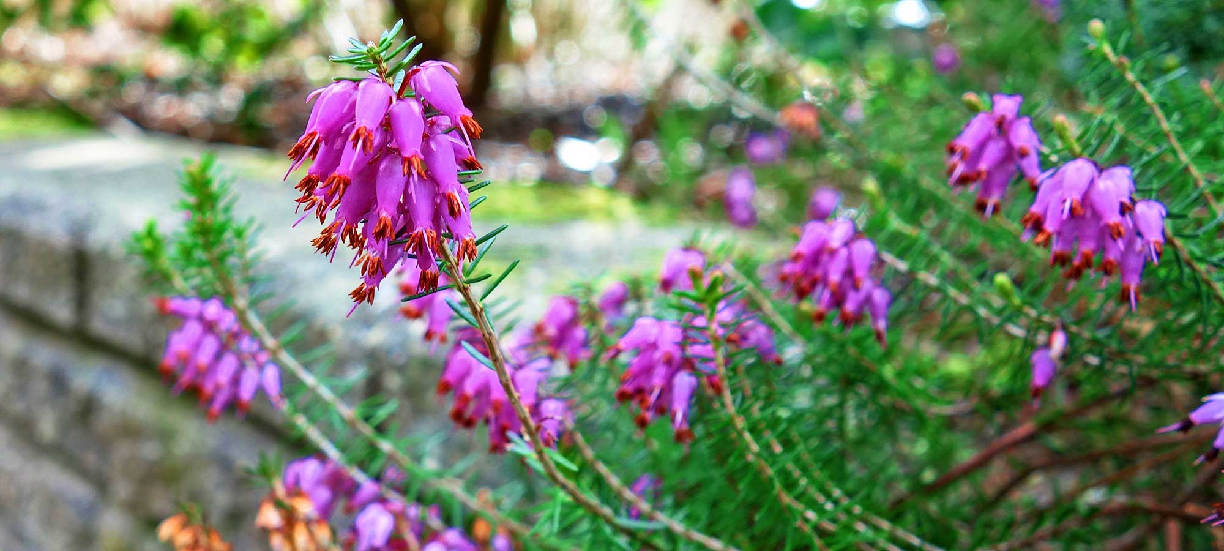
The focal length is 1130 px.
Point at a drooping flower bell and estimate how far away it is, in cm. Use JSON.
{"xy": [389, 174], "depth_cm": 11.1}
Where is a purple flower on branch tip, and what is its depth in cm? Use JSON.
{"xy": [215, 356], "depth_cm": 18.0}
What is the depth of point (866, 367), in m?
0.189
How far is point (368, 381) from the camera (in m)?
0.245
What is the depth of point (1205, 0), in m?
0.210
